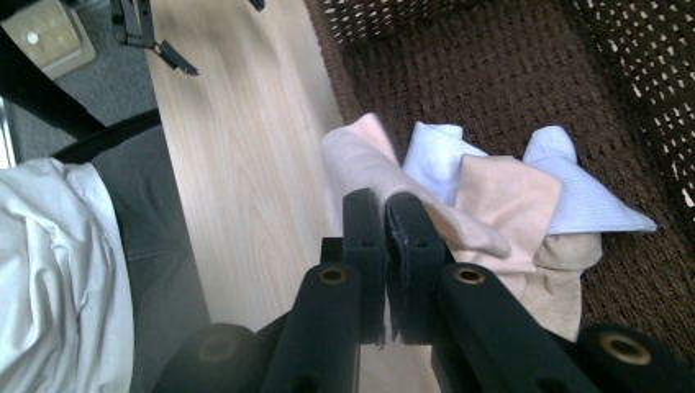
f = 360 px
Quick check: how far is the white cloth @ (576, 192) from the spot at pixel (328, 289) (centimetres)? 29.3 cm
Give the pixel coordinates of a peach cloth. (494, 203)
